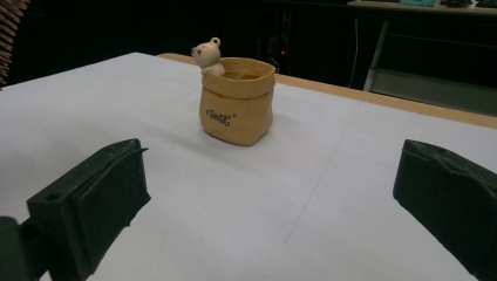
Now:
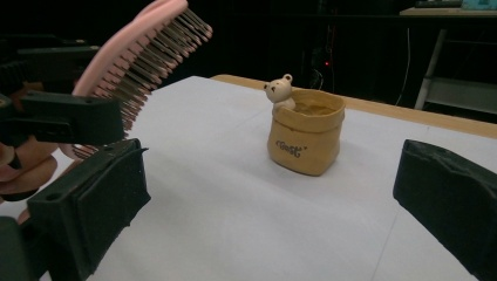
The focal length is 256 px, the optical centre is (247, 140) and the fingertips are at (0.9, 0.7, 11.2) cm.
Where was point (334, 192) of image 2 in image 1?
[264, 161]
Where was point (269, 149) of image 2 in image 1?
[201, 120]
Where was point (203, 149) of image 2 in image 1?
[132, 122]
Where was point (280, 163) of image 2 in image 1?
[213, 134]
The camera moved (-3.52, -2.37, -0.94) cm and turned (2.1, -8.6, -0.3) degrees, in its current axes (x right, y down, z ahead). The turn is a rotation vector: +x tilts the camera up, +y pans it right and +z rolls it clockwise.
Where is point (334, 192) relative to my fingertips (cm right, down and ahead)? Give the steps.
Match in image 1: (264, 161)
Lens distortion: small
Corrected for the turn = (264, 161) rotated by (-2.1, 8.6, 0.3) degrees = (303, 171)
Parallax in x = 303 - 334 = -31 px
Pixels from centre = 303 - 247 = 56 px
Depth = (focal length × move right - pixels from centre × move ahead) / parallax = (256 × (-3.52) - 56 × (-0.94)) / (-31) = (-901.12 - (-52.64)) / (-31) = -848.48 / (-31) = 27.4 cm
Right of the camera = (x - centre x) × depth / focal length = (334 - 247) × 27.4 / 256 = 9.3 cm
Down from the camera = (y - centre y) × depth / focal length = (192 - 140) × 27.4 / 256 = 5.6 cm
Offset = (right, down, depth) - fingertips = (9.3, 5.6, 27.4) - (0.9, 0.7, 11.2) = (8.4, 4.9, 16.2) cm
Would closing now pinch that exact spot? no
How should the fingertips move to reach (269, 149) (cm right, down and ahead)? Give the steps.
Match in image 1: (201, 120)
Lens distortion: small
Corrected for the turn = (201, 120) rotated by (-2.1, 8.6, 0.3) degrees = (240, 130)
Parallax in x = 240 - 269 = -29 px
Pixels from centre = 240 - 247 = -7 px
Depth = (focal length × move right - pixels from centre × move ahead) / parallax = (256 × (-3.52) - (-7) × (-0.94)) / (-29) = (-901.12 - 6.58) / (-29) = -907.7 / (-29) = 31.3 cm
Right of the camera = (x - centre x) × depth / focal length = (269 - 247) × 31.3 / 256 = 2.7 cm
Down from the camera = (y - centre y) × depth / focal length = (149 - 140) × 31.3 / 256 = 1.1 cm
Offset = (right, down, depth) - fingertips = (2.7, 1.1, 31.3) - (0.9, 0.7, 11.2) = (1.8, 0.4, 20.1) cm
Would closing now pinch that exact spot? no
